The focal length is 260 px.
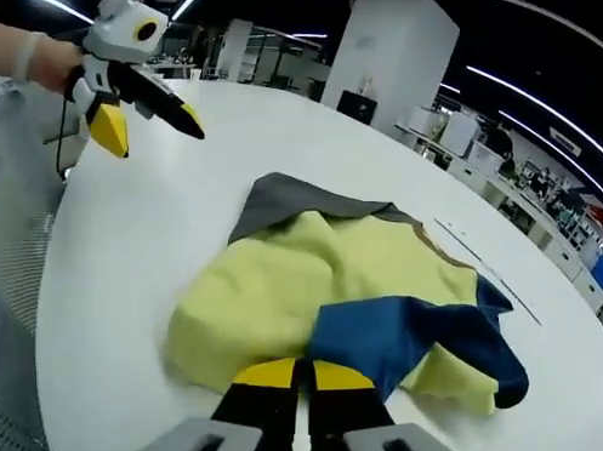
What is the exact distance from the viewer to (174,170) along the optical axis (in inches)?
12.08

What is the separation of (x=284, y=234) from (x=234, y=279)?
2.87 inches

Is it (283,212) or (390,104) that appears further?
(390,104)

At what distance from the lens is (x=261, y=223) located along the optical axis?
8.49 inches

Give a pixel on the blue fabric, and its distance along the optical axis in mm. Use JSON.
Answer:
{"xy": [407, 336], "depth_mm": 151}

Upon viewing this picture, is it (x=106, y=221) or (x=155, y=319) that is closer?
(x=155, y=319)

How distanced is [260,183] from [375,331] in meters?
0.213

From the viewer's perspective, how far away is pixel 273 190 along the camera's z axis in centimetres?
27.9

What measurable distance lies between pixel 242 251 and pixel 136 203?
0.148 metres

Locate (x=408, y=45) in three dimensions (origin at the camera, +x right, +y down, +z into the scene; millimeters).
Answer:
(1143, -1960, 2076)

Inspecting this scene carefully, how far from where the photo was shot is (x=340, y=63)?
2.707 m

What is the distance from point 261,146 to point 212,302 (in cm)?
39.2

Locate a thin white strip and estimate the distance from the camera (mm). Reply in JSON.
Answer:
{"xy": [491, 269], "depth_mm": 351}

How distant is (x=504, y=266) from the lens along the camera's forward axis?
38.4 cm

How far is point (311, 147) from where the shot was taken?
0.556 m

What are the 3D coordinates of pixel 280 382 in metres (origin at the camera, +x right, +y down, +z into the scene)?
(-0.008, 0.059, 0.083)

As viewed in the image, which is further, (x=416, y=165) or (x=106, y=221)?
(x=416, y=165)

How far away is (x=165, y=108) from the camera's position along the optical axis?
0.235 metres

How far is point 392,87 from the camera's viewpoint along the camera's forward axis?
7.659 feet
